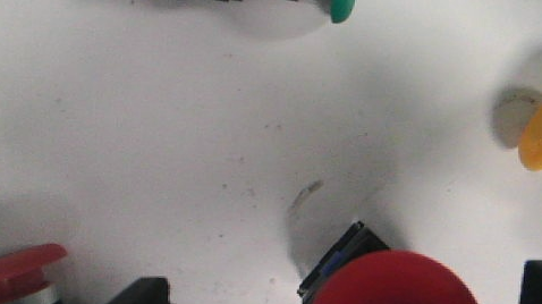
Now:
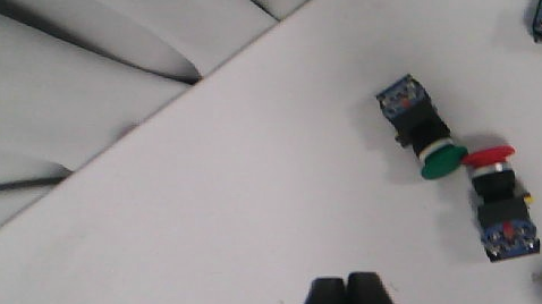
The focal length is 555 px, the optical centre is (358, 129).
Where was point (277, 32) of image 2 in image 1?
out of view
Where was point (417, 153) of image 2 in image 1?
out of view
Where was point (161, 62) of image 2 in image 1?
out of view
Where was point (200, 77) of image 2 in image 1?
out of view
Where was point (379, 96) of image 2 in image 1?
out of view
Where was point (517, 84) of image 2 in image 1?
[96, 75]
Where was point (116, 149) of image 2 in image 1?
out of view
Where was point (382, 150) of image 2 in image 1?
out of view
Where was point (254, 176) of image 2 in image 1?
out of view
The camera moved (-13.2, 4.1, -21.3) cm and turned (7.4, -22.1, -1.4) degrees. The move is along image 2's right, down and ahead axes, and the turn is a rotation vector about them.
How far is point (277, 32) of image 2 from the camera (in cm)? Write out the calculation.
Match in image 1: out of view, so can't triangulate
Depth by eye: about 51.0 cm
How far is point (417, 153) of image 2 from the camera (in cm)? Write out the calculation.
Match in image 1: out of view, so can't triangulate
Depth by eye: about 41.1 cm
